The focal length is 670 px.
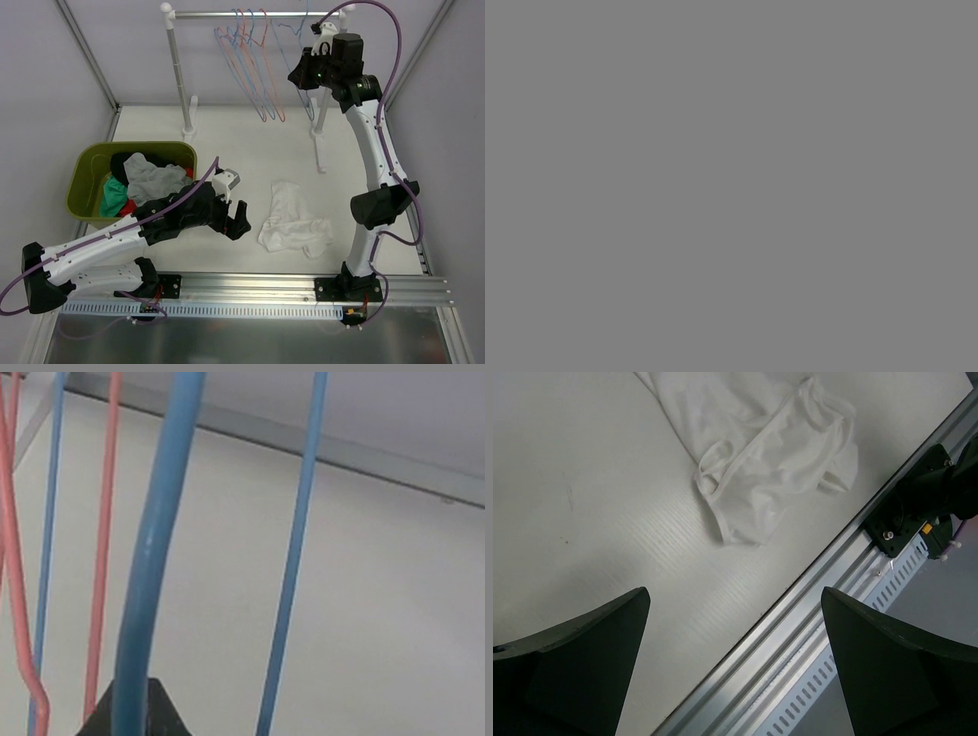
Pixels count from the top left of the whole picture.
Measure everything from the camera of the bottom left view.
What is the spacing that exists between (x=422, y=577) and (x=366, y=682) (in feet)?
0.303

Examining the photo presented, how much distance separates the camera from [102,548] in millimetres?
566

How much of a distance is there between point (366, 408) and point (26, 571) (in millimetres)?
316

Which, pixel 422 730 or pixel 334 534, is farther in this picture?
pixel 334 534

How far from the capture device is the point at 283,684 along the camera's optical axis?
0.510 meters

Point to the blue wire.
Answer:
(164, 486)

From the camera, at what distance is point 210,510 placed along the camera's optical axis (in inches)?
22.72

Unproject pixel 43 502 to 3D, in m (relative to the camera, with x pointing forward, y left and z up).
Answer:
(0.605, 0.185, 0.049)

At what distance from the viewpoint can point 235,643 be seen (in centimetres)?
52.7

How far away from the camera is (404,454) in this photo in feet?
1.873

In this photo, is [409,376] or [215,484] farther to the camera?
[215,484]

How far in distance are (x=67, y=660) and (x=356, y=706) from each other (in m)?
0.235

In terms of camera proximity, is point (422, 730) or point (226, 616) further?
point (226, 616)

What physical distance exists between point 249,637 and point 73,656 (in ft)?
0.484

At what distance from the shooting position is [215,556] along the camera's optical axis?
1.836 feet

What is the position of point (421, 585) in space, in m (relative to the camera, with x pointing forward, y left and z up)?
(0.526, -0.133, -0.025)

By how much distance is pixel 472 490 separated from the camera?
553 mm

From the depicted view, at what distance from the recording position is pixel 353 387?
1.718 feet
